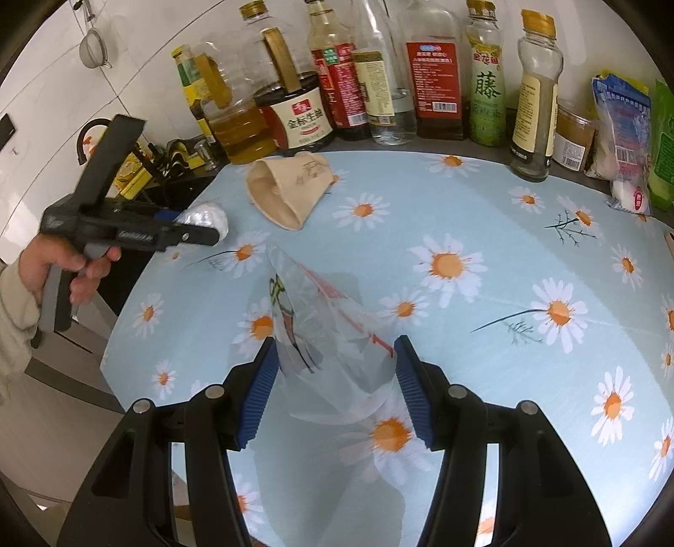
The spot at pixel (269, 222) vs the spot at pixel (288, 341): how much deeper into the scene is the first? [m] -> 0.173
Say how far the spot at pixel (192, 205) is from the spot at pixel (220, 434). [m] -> 0.404
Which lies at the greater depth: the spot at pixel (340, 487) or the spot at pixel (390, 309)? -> spot at pixel (390, 309)
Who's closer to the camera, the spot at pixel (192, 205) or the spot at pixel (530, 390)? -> spot at pixel (530, 390)
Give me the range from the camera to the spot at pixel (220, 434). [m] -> 0.061
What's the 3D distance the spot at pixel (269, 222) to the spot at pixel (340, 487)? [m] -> 0.265
